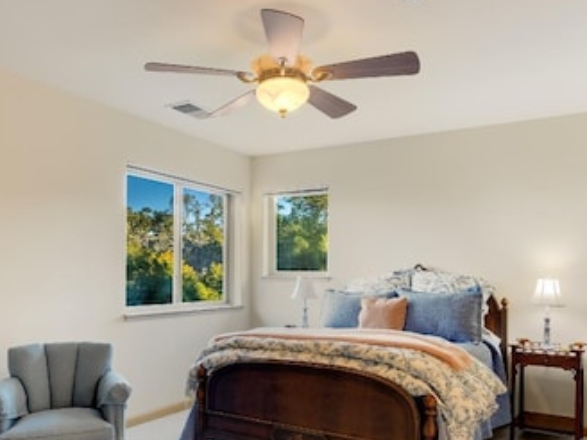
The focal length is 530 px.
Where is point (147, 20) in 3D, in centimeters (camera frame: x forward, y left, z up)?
(285, 76, 102)

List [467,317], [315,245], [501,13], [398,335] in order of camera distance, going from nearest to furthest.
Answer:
[501,13], [398,335], [467,317], [315,245]

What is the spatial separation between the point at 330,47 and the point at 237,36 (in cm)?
53

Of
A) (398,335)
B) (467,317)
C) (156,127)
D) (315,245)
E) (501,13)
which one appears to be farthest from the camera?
(315,245)

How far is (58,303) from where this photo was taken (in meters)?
3.81

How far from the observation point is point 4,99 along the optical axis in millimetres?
3566

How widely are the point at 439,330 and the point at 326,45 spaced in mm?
2213

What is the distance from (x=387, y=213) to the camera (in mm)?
5147

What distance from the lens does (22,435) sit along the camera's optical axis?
2.56m

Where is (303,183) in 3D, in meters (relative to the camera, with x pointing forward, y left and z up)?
(5.65, -0.10, 0.37)

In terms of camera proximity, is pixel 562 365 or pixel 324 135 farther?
pixel 324 135

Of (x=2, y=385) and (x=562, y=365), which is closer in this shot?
(x=2, y=385)

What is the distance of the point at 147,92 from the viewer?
3943 millimetres

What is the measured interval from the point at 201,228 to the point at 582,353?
11.8 ft

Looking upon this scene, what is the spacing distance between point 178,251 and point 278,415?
8.00 ft

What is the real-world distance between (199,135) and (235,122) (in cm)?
56

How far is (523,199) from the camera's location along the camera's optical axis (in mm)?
4550

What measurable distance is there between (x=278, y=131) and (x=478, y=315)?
2.41 metres

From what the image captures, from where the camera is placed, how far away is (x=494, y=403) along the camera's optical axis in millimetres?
3171

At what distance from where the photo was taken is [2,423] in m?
2.63

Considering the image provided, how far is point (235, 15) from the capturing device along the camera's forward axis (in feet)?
9.13

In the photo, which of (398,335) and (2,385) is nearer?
(2,385)

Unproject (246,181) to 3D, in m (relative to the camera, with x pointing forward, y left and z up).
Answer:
(5.88, 0.52, 0.40)
